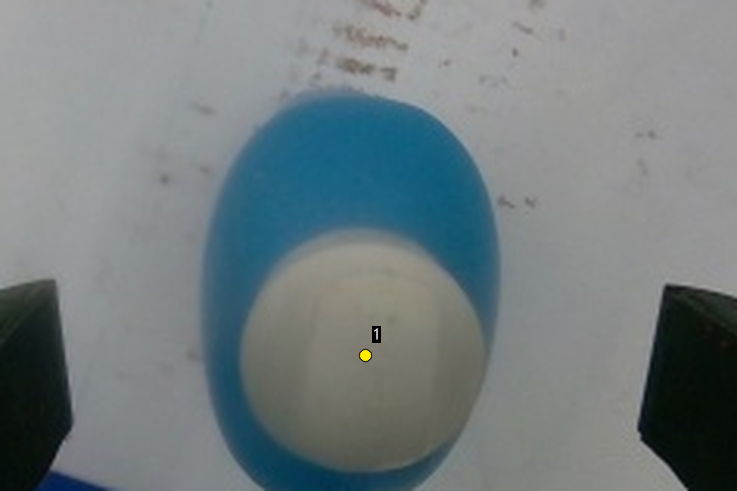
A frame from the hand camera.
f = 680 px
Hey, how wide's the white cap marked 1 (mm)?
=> The white cap marked 1 has a width of 32 mm.
